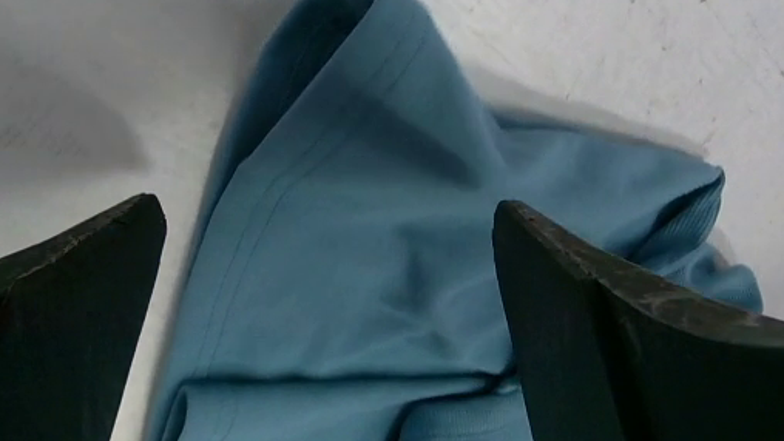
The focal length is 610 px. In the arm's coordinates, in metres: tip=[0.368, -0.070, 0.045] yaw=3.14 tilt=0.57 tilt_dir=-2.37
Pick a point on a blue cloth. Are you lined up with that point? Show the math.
Blue cloth: at (335, 378)
Spot straight below the gripper: (287, 161)
Error right in the image ≈ 0.017 m
Error up in the image ≈ -0.107 m
Image right, in the arm's axes = (cos(yaw), sin(yaw)) = (cos(3.14), sin(3.14)) = (-1.000, 0.002)
Image up, in the arm's axes = (-sin(yaw), cos(yaw)) = (-0.002, -1.000)
Move = error right × image right + error up × image up = 0.017 × (-1.000, 0.002) + (-0.107) × (-0.002, -1.000) = (-0.017, 0.107) m
New position = tip + move = (0.368, -0.070) + (-0.017, 0.107) = (0.351, 0.037) m
Length of the move = √((-0.017)² + 0.107²) = 0.108 m
Lined up (within 0.02 m)? 0.108 ≥ 0.02, so no
